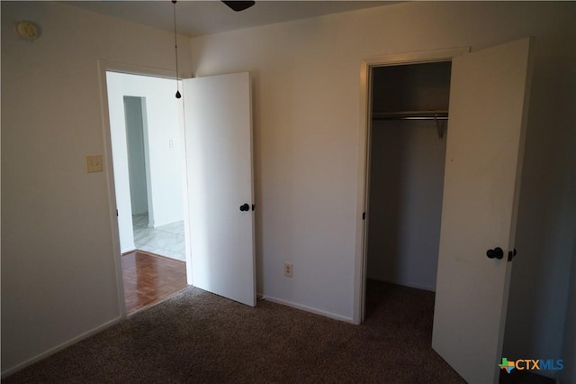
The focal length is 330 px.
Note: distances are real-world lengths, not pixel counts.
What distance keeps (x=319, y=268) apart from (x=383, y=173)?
1.23 metres

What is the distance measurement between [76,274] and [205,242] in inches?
43.4

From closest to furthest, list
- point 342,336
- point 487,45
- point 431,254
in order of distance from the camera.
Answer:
point 487,45
point 342,336
point 431,254

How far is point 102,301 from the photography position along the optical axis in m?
2.67

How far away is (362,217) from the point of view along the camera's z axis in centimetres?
259

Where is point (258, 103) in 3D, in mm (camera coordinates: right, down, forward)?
(-254, -770, 2910)

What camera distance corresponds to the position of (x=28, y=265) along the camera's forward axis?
221cm

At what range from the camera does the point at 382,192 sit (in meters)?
3.46

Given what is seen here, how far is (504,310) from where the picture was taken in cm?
185

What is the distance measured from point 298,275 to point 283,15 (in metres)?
2.11

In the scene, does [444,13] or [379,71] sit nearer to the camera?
[444,13]

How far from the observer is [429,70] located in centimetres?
312

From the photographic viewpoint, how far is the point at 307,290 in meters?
2.94

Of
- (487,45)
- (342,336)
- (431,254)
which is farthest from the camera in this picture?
(431,254)

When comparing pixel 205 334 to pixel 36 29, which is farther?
pixel 205 334

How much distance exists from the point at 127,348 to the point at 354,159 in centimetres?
218

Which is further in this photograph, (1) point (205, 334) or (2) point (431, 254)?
(2) point (431, 254)

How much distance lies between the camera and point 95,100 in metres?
2.48

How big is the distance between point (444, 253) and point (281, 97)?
172 cm

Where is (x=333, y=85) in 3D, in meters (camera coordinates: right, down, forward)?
(0.35, -0.82, 2.56)

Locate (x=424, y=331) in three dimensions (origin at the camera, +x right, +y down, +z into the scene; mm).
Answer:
(1067, 1088, 2621)

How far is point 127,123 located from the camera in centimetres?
608

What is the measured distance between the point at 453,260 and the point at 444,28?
149cm
